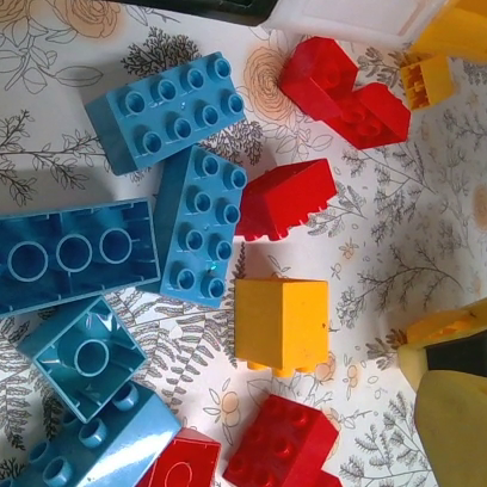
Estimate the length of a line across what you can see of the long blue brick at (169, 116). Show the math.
True size ≈ 3.0 cm
Edge pixels: (153, 77), (182, 149)
Apparent size = √((182 - 153)² + (149 - 77)²) = 78 px
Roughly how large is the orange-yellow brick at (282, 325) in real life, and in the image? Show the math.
True size ≈ 4.4 cm
Edge pixels: (282, 278), (282, 376)
Apparent size = 376 - 278 = 98 px
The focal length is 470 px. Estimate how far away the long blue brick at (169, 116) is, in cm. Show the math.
Depth = focal length · true size / apparent size = 470 · 3.0 / 78 = 18.1 cm
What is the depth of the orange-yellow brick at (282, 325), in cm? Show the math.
Depth = focal length · true size / apparent size = 470 · 4.4 / 98 = 21.1 cm
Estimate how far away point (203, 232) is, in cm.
19.5
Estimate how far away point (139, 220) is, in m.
0.175
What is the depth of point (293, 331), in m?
0.206
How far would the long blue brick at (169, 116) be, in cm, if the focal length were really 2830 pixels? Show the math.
Depth = focal length · true size / apparent size = 2830 · 3.0 / 78 = 108.8 cm
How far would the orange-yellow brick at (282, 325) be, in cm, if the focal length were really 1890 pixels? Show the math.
Depth = focal length · true size / apparent size = 1890 · 4.4 / 98 = 84.9 cm
